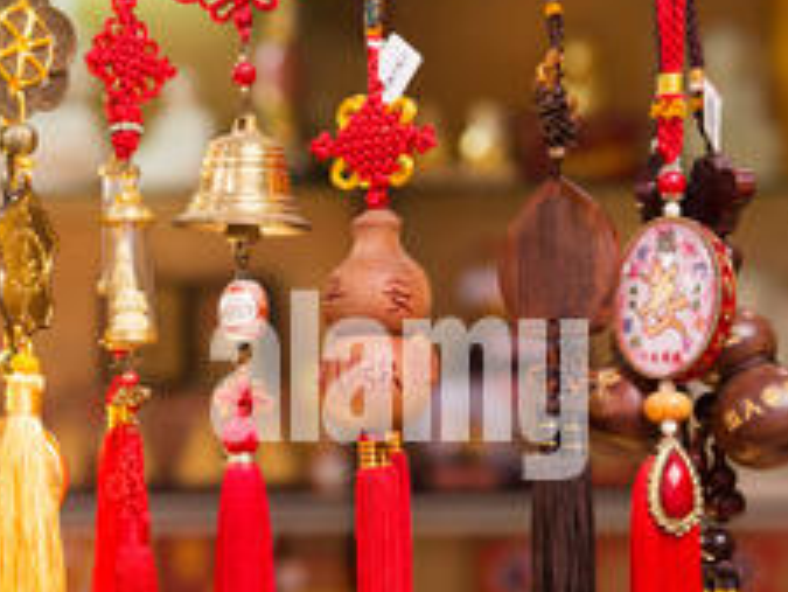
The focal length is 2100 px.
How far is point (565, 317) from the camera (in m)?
0.457
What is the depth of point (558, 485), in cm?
45.9
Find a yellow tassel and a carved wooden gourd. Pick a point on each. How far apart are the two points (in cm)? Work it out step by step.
Yellow tassel: at (26, 562), depth: about 45.3 cm
Carved wooden gourd: at (379, 341), depth: about 45.1 cm
Offset in the image plane: about 9.0 cm
Depth offset = 45.3 - 45.1 = 0.2 cm
Total distance = sqrt(offset in the image plane^2 + depth offset^2) = sqrt(9.0^2 + 0.2^2) = 9.0 cm
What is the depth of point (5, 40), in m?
0.454
